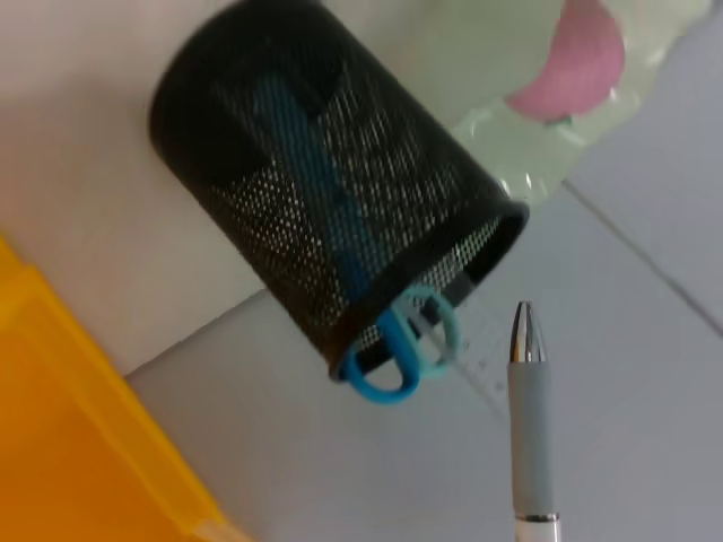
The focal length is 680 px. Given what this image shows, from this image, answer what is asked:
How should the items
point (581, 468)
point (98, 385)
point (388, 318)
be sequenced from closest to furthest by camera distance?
point (98, 385) → point (388, 318) → point (581, 468)

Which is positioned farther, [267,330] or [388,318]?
[267,330]

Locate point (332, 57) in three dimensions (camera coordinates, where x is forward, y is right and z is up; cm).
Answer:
(21.4, -1.1, 6.7)

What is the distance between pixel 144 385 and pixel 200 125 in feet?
0.685

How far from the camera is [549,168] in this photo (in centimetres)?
43.7

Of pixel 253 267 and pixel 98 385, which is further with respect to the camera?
pixel 253 267

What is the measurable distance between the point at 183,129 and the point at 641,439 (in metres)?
0.324

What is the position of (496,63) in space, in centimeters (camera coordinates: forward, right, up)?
(26.5, 4.9, 8.1)

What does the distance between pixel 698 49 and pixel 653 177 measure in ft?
0.517

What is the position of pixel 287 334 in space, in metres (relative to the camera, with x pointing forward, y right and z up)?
(0.403, -0.048, -0.037)

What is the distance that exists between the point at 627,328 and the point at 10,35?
0.385 metres

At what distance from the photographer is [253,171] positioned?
0.208 m

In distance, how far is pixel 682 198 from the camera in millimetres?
503

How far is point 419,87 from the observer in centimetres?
33.8

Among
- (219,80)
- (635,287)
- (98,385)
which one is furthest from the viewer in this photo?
(635,287)

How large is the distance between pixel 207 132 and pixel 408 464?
0.234 metres

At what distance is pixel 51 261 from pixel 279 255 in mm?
98

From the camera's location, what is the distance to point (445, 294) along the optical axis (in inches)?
10.11

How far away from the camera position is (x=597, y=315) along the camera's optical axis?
1.457 feet

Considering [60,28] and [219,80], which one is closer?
[60,28]

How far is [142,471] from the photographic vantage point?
157 millimetres

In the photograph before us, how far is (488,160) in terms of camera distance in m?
0.422

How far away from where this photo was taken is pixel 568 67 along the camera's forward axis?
333mm
